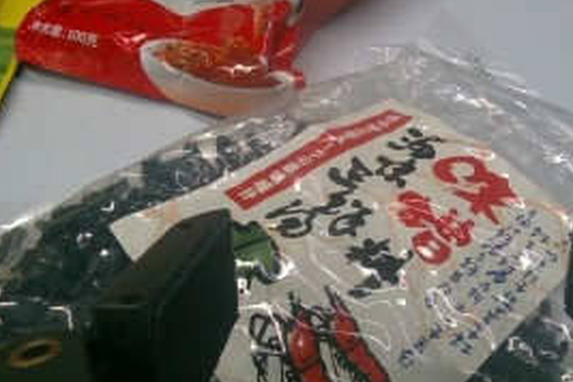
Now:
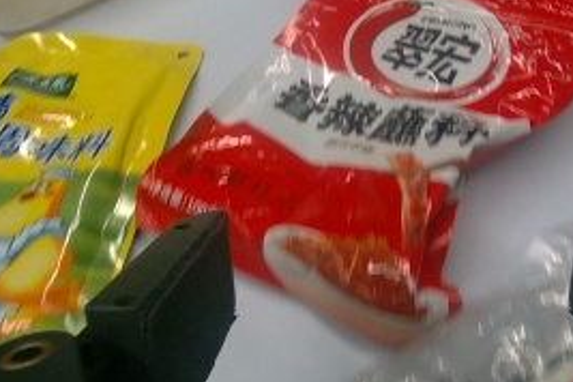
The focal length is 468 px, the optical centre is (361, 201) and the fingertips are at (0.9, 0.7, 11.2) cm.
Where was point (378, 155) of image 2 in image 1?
[238, 2]
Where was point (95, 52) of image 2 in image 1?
out of view
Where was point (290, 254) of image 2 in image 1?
[164, 59]
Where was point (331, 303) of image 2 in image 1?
[199, 93]
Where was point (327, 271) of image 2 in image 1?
[195, 61]
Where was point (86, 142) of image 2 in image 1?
out of view
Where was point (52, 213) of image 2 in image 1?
out of view
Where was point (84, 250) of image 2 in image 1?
out of view
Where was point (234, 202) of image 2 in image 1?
[112, 31]
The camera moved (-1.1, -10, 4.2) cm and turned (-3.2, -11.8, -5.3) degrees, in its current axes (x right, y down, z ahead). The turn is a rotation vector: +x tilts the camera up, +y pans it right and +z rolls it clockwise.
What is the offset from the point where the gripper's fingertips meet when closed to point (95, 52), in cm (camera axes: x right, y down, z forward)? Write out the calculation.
Same point in image 1: out of view, so can't triangulate
Estimated depth: about 26.0 cm
Right of the camera: about -14.9 cm
Down from the camera: about -8.4 cm
Offset = (right, down, depth) - fingertips = (-14.9, -8.4, 26.0) - (0.9, 0.7, 11.2) = (-15.8, -9.1, 14.8) cm
If I closed now, would that point be between the fingertips? no
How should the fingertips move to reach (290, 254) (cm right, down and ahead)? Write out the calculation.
Same point in image 1: (164, 59)
Lens distortion: small
Corrected for the turn = (164, 59) rotated by (3.2, 11.8, 5.3) degrees = (281, 27)
Disparity in y = 27 - 254 = -227 px
Pixels from centre = 27 - 201 = -174 px
Depth = (focal length * move down - pixels from centre * move ahead) / disparity = (468 * (-10) - (-174) * 4.2) / (-227) = (-4680 - (-730.8)) / (-227) = -3949.2 / (-227) = 17.4 cm
Right of the camera = (x - centre x) * depth / focal length = (290 - 361) * 17.4 / 468 = -2.6 cm
Down from the camera = (y - centre y) * depth / focal length = (254 - 201) * 17.4 / 468 = 2.0 cm
Offset = (right, down, depth) - fingertips = (-2.6, 2.0, 17.4) - (0.9, 0.7, 11.2) = (-3.5, 1.3, 6.2) cm
If I closed now, would that point be between the fingertips? no
